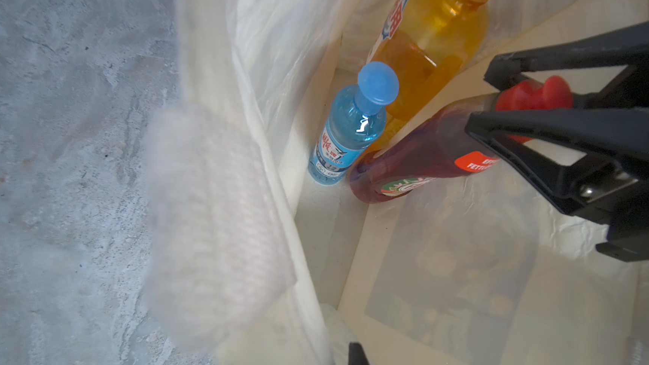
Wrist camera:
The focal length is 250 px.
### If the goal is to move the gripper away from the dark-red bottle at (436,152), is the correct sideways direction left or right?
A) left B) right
A)

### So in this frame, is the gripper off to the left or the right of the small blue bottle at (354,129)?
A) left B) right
A)

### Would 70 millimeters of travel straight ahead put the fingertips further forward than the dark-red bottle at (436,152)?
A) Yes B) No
B)

